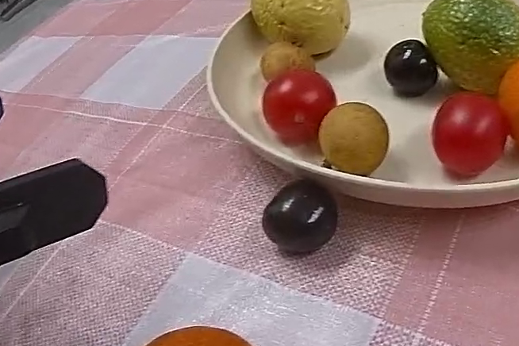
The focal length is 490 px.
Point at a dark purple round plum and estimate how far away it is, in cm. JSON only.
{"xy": [300, 216], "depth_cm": 15.6}
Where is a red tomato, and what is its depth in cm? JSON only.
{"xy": [297, 105], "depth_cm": 18.2}
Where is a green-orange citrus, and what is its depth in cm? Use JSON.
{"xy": [479, 37], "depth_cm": 16.0}
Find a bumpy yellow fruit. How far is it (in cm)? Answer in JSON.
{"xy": [300, 11], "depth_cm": 21.0}
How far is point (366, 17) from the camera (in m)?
0.253
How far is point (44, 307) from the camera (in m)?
0.185
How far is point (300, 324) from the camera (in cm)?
15.2
